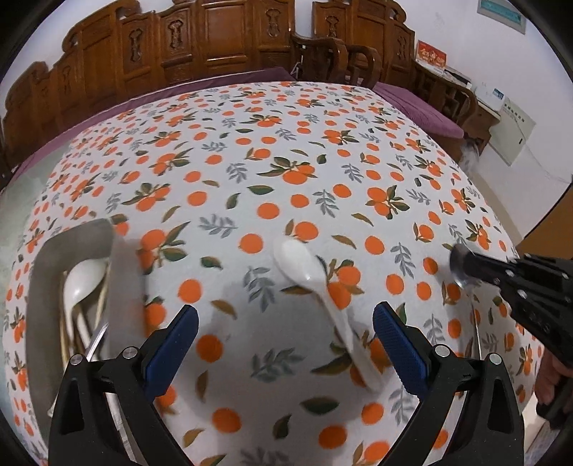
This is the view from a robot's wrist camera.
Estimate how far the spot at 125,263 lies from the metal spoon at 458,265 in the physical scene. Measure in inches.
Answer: 10.9
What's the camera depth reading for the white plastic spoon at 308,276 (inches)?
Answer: 6.6
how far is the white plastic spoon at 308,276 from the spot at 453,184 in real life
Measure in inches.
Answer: 12.2
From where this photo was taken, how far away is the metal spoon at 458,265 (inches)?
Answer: 5.9
